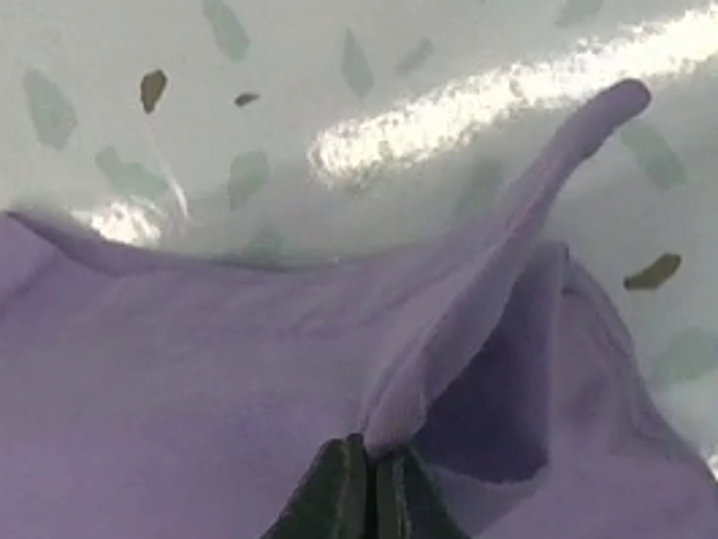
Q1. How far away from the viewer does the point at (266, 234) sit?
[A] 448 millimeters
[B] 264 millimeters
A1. B

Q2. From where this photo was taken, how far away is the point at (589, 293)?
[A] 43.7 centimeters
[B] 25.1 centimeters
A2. B

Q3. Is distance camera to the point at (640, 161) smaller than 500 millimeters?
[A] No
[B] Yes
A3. B

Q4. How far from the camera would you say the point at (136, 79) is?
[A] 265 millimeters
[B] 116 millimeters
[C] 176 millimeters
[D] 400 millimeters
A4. A

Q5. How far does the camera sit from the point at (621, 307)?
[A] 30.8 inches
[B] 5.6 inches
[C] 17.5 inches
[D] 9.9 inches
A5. D

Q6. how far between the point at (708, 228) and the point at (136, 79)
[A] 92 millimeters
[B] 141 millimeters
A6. B

